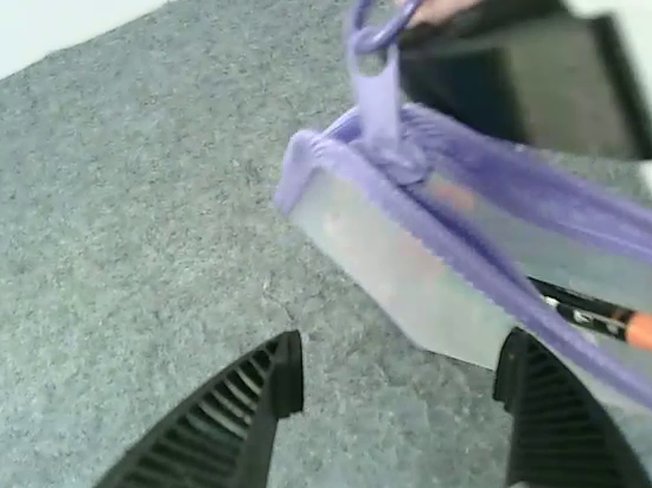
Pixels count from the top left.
The spot at (340, 395) closer than 4.9 in to the lens? Answer yes or no.
no
Estimate how far from the lens the spot at (416, 376) is. (Unit: inches)
11.6 in
Give me the range from the camera to the spot at (369, 392). (Unit: inches)
11.6 in
